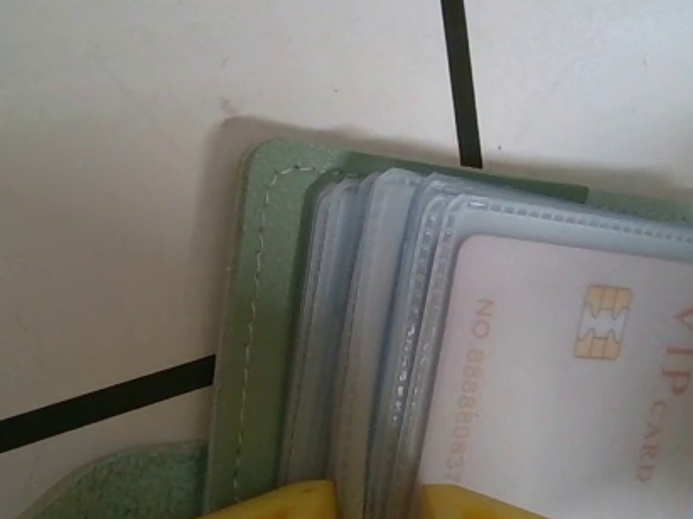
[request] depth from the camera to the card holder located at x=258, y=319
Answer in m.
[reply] Approximately 0.086 meters.
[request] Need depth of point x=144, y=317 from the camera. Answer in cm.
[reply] Approximately 8.4 centimeters.
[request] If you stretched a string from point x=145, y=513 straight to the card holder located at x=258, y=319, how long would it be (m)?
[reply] Approximately 0.029 meters.
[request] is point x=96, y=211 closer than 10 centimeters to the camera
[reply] Yes.
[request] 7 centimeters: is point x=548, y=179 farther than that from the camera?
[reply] Yes.
